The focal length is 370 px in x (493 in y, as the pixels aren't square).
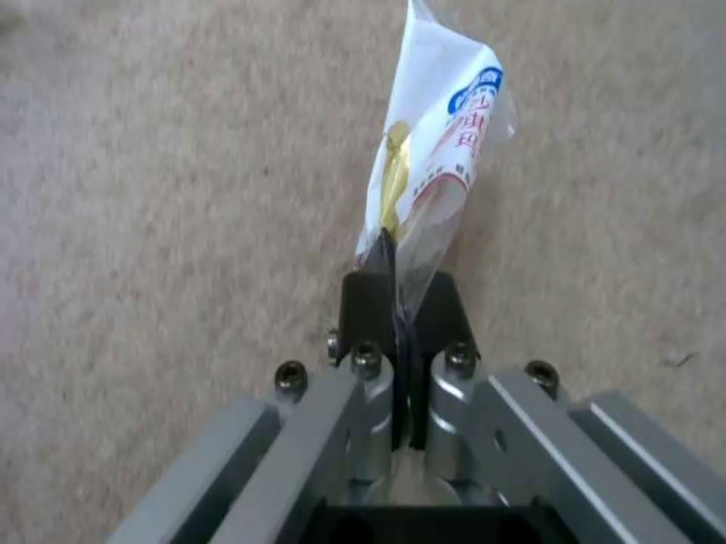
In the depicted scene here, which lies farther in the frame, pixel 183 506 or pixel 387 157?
pixel 387 157

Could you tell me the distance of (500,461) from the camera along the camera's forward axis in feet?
0.263

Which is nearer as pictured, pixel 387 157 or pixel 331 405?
pixel 331 405

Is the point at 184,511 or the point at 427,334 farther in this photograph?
the point at 427,334

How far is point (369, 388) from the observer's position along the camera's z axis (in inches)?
3.65

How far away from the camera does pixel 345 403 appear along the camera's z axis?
0.259 feet

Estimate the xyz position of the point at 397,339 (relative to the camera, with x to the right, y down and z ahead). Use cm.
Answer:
(1.0, 1.4, 10.5)

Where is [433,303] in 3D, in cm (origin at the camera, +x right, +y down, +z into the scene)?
(2.2, 0.7, 11.4)

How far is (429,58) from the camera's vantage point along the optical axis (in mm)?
136

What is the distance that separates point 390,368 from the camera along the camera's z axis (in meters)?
0.097

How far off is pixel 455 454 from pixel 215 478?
0.058 m

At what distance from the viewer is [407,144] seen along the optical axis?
0.140m

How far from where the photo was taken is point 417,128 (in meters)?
0.139

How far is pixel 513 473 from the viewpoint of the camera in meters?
0.076

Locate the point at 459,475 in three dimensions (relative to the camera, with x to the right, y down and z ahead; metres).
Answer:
(0.025, 0.039, 0.095)

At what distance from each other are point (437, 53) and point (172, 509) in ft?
0.430

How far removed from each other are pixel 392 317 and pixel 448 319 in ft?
0.055

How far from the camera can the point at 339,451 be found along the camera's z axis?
0.251 ft

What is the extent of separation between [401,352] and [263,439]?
0.042 m

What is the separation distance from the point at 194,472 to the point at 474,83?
0.403 feet
